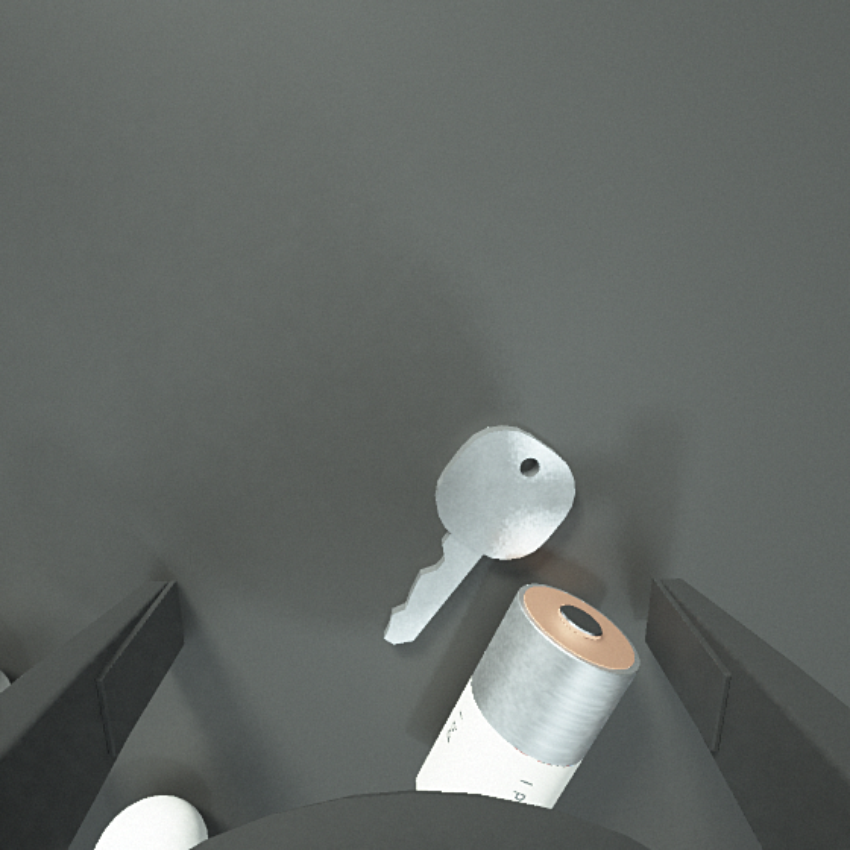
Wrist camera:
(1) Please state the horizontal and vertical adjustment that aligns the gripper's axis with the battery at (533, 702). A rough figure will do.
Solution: 21 millimeters to the right, 5 millimeters down
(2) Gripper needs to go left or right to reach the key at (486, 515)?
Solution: right
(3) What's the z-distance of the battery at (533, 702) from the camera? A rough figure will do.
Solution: 105 millimeters
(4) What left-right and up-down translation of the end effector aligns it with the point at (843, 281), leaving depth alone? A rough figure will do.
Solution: 82 millimeters to the right, 67 millimeters up
